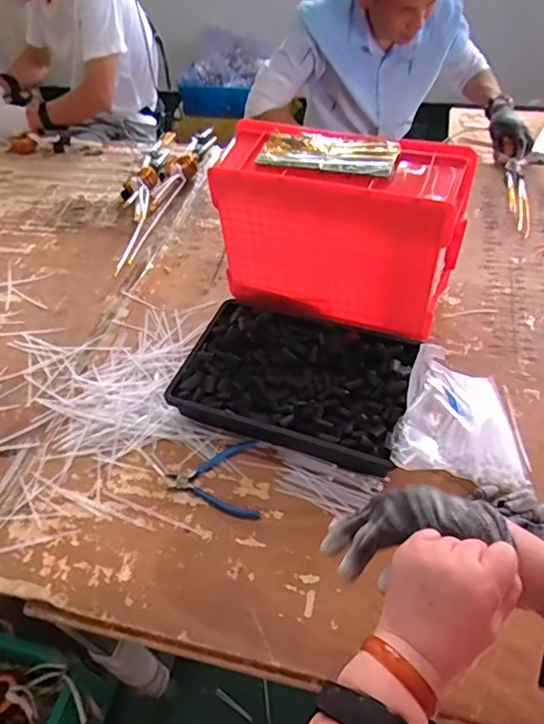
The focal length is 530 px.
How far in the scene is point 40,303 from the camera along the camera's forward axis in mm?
1075

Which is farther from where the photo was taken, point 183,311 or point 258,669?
point 183,311

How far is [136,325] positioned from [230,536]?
1.526 feet

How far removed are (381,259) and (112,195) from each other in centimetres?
78.8

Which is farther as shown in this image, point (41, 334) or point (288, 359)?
point (41, 334)

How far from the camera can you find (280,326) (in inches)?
36.14

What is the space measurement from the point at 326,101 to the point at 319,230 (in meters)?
0.696

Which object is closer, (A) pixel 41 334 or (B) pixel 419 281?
(B) pixel 419 281

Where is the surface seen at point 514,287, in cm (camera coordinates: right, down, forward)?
(46.0, -14.1, 100.4)

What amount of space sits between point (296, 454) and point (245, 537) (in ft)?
0.477

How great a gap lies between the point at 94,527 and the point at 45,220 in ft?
2.707

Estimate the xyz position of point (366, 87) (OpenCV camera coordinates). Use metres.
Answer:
(0.232, -0.673, 1.297)

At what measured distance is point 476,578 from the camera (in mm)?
353

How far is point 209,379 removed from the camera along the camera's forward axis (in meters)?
0.845

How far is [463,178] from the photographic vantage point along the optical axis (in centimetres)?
80.5

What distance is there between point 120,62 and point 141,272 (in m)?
0.764

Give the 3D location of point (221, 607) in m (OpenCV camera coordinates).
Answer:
(-0.064, 0.312, 0.671)

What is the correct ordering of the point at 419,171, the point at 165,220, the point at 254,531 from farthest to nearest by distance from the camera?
1. the point at 165,220
2. the point at 419,171
3. the point at 254,531

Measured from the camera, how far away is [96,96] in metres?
1.535

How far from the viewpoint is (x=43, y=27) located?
1.542m

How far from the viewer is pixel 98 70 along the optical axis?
1.470 m

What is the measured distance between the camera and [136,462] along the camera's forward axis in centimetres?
81.7

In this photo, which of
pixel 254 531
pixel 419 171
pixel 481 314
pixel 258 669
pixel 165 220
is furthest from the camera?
pixel 165 220
